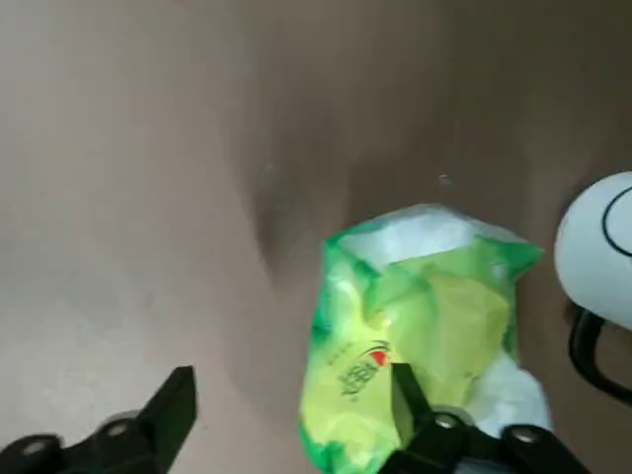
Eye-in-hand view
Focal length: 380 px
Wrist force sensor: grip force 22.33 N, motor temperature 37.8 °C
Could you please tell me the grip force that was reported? The reported grip force is 22.33 N.
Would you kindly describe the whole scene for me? A crinkled green, yellow and white plastic package lies on a plain brownish-grey surface. Two black gripper fingers reach in from the bottom, one of them overlapping the package. At the right edge there is part of a rounded white object with a black curved piece beneath it.
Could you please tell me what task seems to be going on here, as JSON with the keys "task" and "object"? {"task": "apparently reaching for or grasping an object", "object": "soft green and yellow plastic package"}
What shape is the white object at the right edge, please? Rounded, with a curved outline
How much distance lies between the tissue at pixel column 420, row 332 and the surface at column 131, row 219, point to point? ~14.7 centimeters
